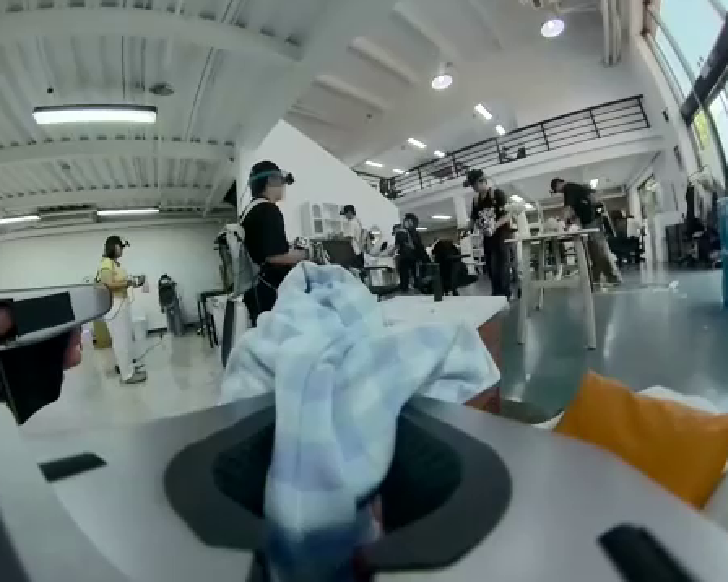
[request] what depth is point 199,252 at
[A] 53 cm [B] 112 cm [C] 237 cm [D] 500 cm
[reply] [D]
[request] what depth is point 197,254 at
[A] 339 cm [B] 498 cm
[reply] [B]
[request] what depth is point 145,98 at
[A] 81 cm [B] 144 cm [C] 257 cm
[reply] [B]
